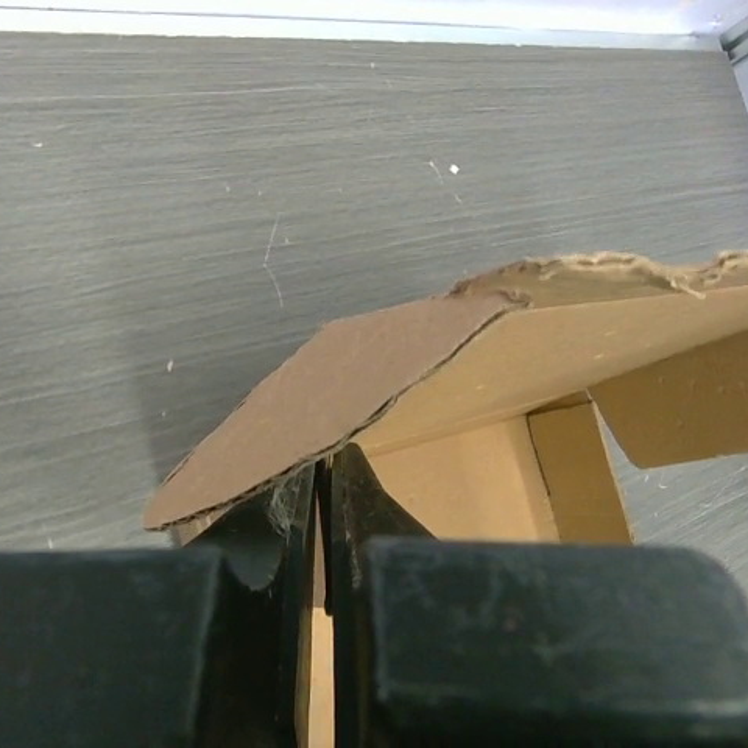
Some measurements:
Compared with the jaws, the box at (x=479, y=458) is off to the right.
